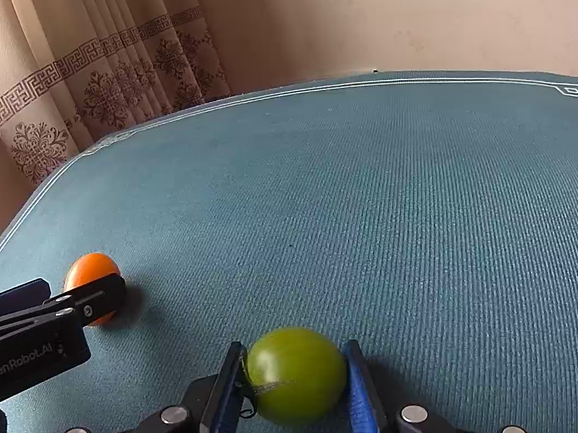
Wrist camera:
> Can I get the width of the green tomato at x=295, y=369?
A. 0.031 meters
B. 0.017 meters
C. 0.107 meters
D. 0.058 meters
A
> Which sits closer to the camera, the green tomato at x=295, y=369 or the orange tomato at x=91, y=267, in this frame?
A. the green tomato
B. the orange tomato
A
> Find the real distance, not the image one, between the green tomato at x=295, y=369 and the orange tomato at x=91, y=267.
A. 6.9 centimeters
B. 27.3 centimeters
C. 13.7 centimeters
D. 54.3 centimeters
C
